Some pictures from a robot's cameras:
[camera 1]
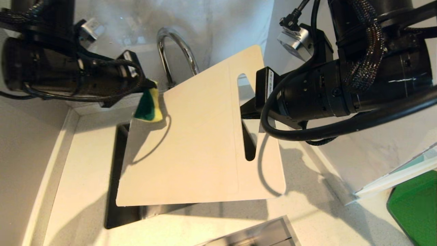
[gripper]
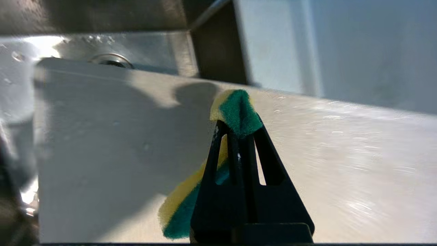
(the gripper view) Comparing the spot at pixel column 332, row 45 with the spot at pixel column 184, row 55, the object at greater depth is the spot at pixel column 184, row 55.
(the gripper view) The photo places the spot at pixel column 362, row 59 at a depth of 46.5 cm.
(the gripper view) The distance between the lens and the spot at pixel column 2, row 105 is 46.0 cm.
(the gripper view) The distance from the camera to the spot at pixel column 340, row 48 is 49.4 cm.
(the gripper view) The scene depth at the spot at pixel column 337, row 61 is 50.6 cm.
